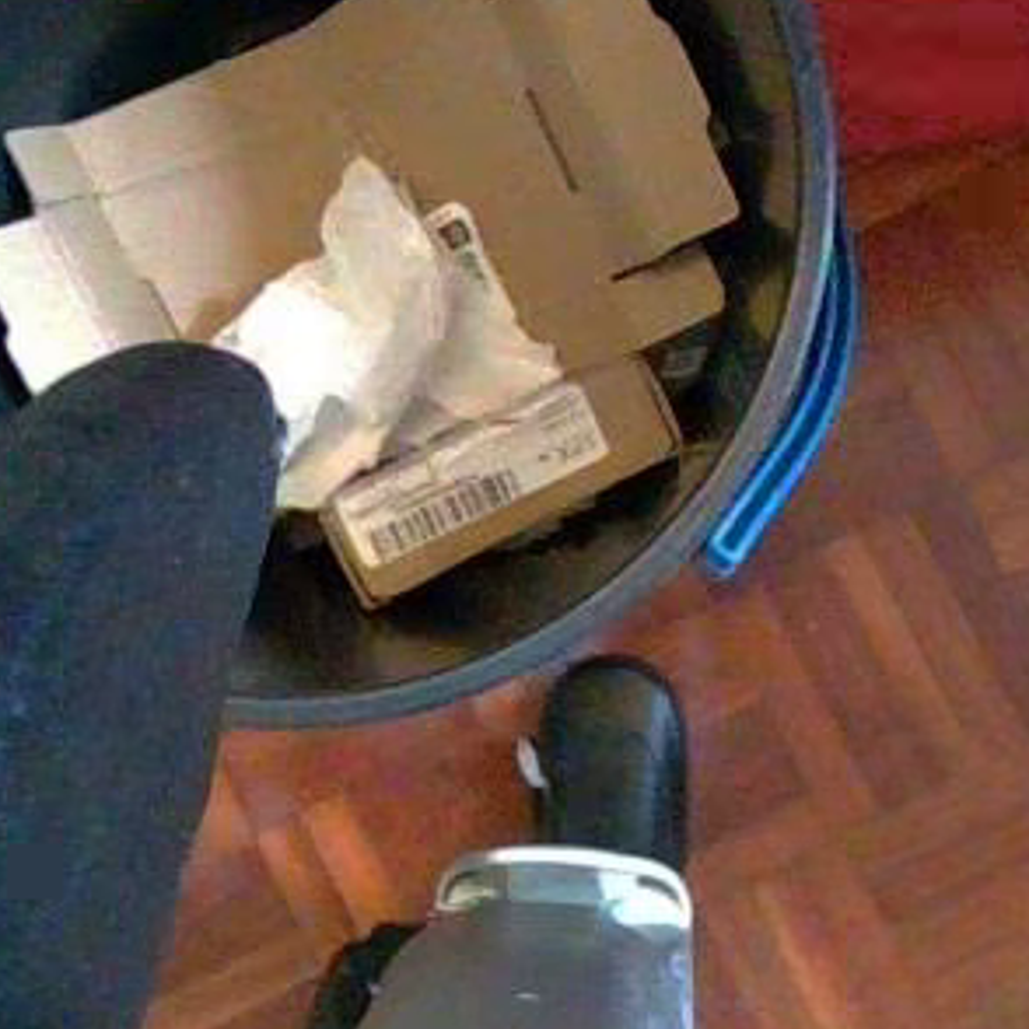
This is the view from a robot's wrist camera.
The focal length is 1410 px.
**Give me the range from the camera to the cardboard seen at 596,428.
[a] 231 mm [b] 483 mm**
[b]

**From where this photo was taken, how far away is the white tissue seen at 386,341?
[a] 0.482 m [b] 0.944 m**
[a]

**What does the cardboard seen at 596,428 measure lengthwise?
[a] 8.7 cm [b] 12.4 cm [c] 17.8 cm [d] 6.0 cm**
[b]

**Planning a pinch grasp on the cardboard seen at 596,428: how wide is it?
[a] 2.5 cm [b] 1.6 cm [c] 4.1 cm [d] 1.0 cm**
[c]

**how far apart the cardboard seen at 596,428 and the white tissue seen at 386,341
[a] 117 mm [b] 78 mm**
[b]

